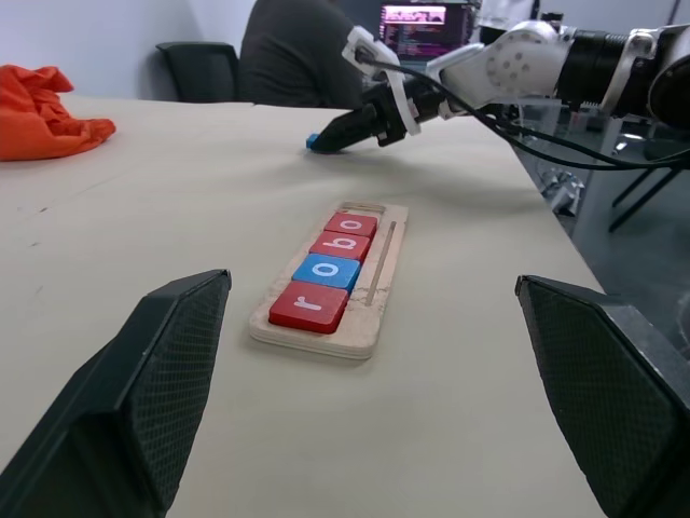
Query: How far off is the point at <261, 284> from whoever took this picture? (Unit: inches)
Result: 9.7
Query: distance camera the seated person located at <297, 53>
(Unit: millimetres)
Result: 980
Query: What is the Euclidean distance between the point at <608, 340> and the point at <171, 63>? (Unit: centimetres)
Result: 132.5
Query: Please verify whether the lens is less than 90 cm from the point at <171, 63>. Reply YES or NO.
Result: NO
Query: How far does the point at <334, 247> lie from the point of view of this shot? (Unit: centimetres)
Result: 25.3
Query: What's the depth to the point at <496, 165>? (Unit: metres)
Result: 0.443
